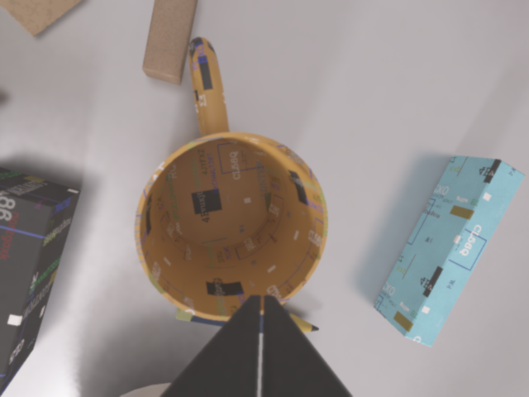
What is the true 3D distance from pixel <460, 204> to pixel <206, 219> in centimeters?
approximately 15 cm
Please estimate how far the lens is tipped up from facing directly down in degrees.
approximately 16°
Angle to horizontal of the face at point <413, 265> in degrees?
approximately 90°
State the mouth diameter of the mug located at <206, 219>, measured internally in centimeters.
approximately 7 cm
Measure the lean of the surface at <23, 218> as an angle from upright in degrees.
approximately 90°
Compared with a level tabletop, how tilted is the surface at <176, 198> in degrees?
approximately 0°
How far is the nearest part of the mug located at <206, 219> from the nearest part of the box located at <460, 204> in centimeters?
approximately 10 cm
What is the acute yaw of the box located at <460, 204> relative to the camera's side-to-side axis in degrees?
approximately 63°
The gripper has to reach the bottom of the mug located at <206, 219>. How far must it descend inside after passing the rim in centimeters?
approximately 8 cm
